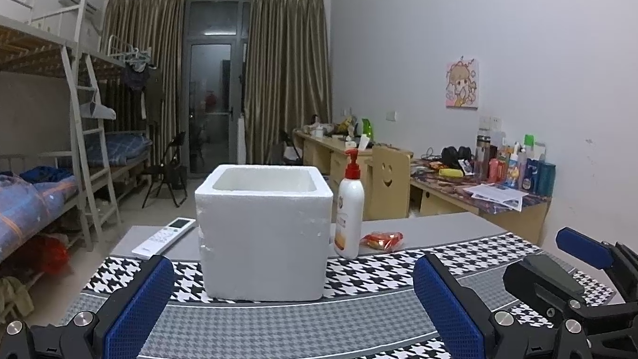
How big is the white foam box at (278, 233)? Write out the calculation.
True size ≈ 16.7 cm
Edges: (198, 232), (329, 234)
Size in pixels = √((329 - 198)² + (234 - 232)²) = 131 px
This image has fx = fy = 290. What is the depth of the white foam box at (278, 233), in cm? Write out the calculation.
Distance = focal length · true size / size in pixels = 290 · 16.7 / 131 = 37.0 cm
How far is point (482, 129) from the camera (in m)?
1.38
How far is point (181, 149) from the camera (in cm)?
388.9
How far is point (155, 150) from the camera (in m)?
3.61
